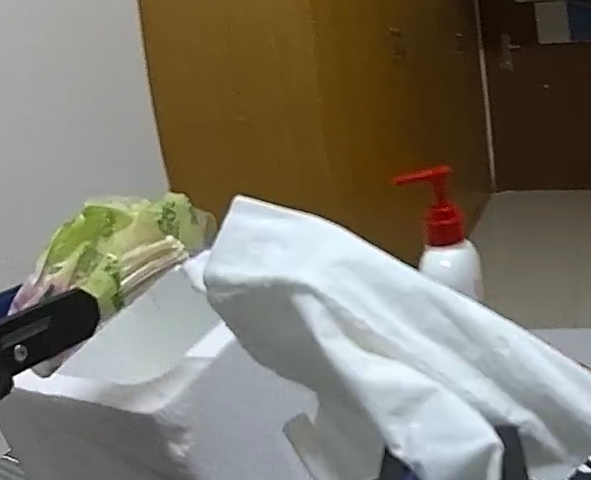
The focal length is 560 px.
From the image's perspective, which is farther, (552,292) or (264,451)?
(552,292)

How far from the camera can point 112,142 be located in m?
1.556

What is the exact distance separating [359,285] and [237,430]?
16.9 centimetres

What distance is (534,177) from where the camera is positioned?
11.758ft

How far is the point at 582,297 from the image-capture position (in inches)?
80.04

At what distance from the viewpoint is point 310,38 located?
1.409 m

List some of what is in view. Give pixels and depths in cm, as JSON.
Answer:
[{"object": "pump bottle", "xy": [447, 244], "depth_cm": 36.6}, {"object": "packet", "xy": [111, 249], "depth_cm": 20.8}]

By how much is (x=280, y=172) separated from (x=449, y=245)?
48.95 inches

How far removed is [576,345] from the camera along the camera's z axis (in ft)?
1.505

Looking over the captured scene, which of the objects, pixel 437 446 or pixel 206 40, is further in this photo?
pixel 206 40

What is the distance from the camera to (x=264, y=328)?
0.135 m

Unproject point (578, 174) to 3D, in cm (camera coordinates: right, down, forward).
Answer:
(189.6, -48.3, 342.6)

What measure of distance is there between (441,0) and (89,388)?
279.9cm

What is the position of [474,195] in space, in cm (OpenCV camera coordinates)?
(103.6, -27.1, 314.0)

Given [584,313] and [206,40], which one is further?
[584,313]

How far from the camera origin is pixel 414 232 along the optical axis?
6.985 feet

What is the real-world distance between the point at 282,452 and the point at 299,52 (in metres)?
1.291

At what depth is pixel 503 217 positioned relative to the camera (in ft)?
10.447
